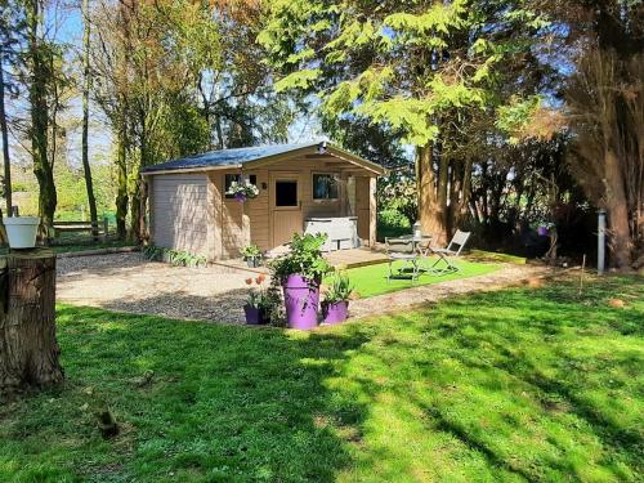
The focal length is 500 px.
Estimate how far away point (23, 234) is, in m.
3.578
